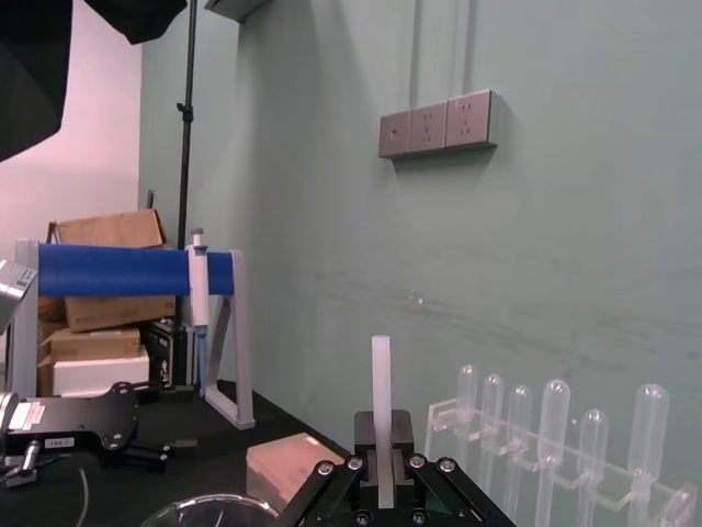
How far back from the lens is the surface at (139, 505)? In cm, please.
46.8 cm
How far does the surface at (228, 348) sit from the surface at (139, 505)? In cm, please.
105.6 cm
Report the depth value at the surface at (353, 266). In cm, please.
102.6 cm
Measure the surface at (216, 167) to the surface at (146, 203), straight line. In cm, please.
93.5 cm
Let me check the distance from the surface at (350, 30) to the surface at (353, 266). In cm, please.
56.5 cm
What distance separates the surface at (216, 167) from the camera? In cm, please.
161.4 cm
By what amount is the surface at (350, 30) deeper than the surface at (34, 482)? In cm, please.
53.5 cm
